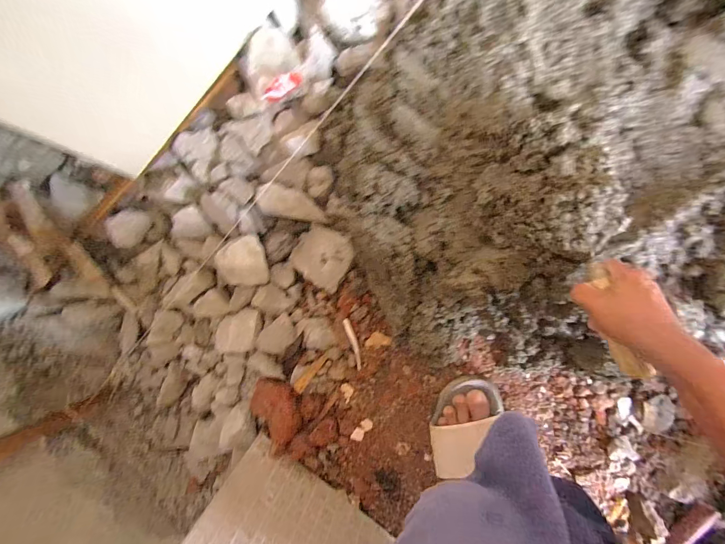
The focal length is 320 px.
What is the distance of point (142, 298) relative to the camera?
1.892ft

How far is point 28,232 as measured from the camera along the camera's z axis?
0.50 metres

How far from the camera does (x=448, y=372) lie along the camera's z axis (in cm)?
51.5

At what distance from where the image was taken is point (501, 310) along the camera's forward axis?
472 millimetres

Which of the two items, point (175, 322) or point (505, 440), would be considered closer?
point (505, 440)

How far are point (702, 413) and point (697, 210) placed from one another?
0.28 metres

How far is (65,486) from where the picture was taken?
0.52m

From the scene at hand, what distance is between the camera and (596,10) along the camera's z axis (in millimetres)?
418

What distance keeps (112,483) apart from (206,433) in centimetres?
16.3

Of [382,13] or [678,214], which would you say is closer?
[678,214]

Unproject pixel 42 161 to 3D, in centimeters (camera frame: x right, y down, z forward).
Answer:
(-51.4, -17.7, 52.1)

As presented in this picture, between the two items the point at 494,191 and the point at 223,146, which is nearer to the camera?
the point at 494,191

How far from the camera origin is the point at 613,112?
423 mm

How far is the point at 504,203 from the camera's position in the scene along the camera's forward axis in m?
0.41

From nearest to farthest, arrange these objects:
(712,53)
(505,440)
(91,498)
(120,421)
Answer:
(505,440) < (712,53) < (91,498) < (120,421)

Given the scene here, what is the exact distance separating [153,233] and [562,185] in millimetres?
634

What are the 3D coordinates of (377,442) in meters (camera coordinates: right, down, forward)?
(0.025, 0.281, 0.535)

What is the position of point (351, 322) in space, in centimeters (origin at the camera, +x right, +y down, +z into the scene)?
(-1.8, 7.9, 51.1)

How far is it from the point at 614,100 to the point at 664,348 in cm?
32.7

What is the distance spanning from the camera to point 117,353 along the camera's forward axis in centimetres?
61.6

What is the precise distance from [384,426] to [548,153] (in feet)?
1.51

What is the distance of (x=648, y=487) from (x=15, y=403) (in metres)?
1.07

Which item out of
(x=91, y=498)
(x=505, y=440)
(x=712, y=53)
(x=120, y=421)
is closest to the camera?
(x=505, y=440)
